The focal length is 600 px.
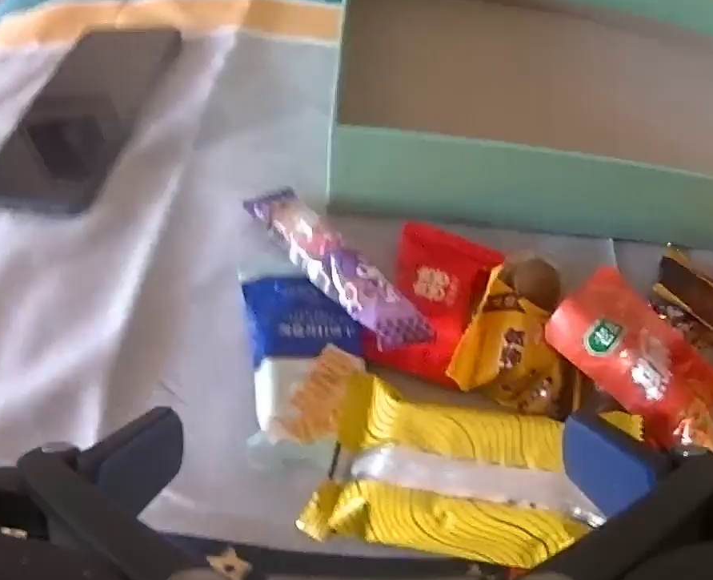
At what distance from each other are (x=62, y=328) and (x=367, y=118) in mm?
201

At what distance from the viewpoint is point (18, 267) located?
26.3cm

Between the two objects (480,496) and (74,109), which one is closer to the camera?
(480,496)

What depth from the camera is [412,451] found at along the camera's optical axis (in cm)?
19.8

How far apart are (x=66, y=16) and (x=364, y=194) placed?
0.969 ft

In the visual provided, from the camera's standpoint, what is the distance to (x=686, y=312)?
0.259m

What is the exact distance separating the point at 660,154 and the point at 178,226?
297 mm

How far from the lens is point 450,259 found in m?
0.267

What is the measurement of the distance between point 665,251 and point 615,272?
0.221 feet

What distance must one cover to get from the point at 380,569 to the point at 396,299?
0.356ft

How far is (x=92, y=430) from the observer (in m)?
0.223

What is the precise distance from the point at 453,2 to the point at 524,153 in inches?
8.94

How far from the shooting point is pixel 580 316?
23.1 cm

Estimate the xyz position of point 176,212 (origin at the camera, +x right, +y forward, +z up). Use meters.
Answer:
(-0.090, 0.287, 0.038)

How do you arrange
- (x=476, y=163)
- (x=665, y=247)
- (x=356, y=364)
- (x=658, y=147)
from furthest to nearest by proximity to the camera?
1. (x=658, y=147)
2. (x=665, y=247)
3. (x=476, y=163)
4. (x=356, y=364)

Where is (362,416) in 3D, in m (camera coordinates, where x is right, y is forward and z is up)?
(0.002, 0.222, -0.048)

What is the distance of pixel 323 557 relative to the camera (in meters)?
0.204

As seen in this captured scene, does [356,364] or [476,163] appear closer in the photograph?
[356,364]

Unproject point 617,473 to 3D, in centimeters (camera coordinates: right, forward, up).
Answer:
(5.0, 10.4, -3.6)

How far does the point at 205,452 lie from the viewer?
0.225 m

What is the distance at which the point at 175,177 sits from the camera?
300 mm

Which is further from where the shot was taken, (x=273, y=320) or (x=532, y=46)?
(x=532, y=46)

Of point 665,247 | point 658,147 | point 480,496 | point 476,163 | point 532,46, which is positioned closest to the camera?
point 480,496
